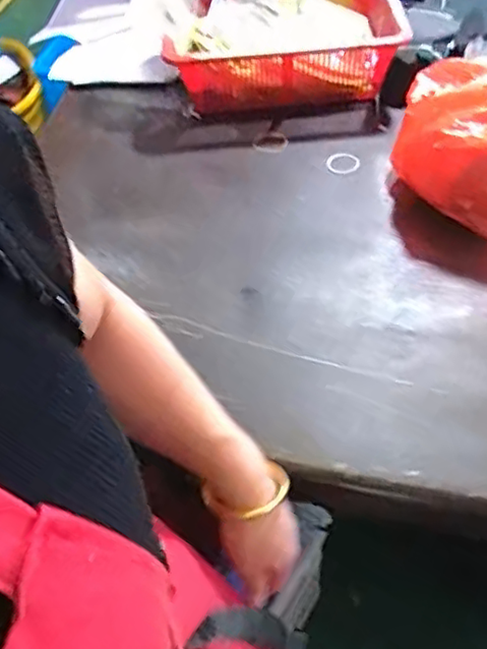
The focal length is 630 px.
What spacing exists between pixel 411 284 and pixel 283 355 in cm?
19.3

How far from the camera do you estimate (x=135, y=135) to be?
107.2 cm

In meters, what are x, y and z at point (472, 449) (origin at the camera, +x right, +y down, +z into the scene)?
(0.235, 0.128, 0.649)

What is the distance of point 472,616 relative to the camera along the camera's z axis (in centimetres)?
117.0

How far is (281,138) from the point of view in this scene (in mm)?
1046

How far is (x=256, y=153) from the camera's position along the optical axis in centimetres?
101.5

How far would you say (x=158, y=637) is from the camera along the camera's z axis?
0.239 m

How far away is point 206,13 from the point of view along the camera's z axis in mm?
1172

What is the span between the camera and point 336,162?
38.51 inches

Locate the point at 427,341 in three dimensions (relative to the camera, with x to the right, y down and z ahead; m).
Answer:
(0.217, 0.020, 0.742)

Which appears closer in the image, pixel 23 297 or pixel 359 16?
pixel 23 297

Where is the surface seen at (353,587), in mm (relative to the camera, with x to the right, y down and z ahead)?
(213, 507, 1235)

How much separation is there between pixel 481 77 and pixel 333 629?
1005mm

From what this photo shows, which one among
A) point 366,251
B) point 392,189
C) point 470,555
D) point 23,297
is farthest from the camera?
point 470,555

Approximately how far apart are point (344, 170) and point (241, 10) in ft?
1.394

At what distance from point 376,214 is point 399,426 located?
366mm

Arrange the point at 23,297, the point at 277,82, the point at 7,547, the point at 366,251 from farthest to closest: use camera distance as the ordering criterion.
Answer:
the point at 277,82 > the point at 366,251 > the point at 23,297 > the point at 7,547

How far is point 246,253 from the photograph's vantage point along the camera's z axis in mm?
884

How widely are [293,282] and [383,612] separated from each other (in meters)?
0.754

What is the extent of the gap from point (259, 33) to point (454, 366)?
0.757 meters

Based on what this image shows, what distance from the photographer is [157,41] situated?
1082mm

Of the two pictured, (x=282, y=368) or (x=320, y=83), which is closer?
(x=282, y=368)
